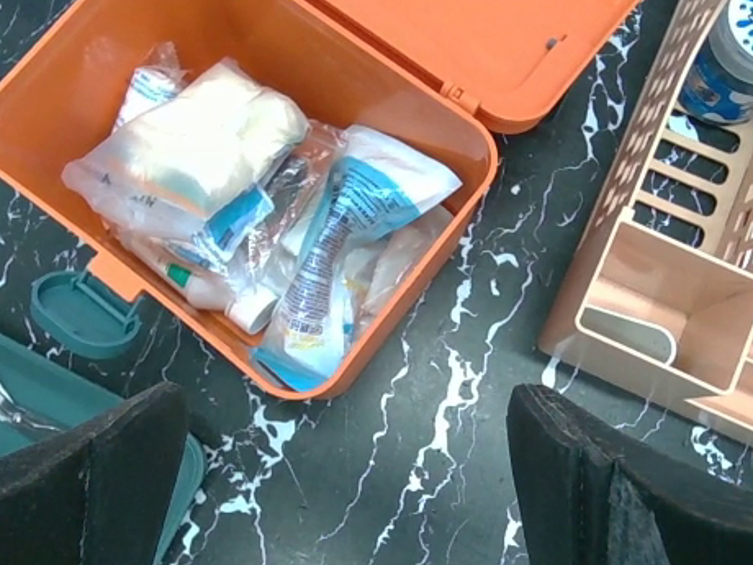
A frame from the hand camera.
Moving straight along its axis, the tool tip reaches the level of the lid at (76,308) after 10.9 cm.
